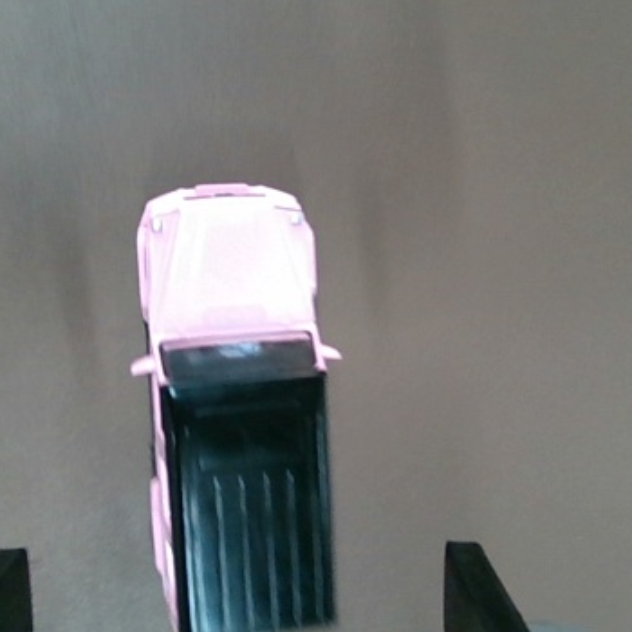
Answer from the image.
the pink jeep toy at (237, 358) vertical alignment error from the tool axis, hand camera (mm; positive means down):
-49
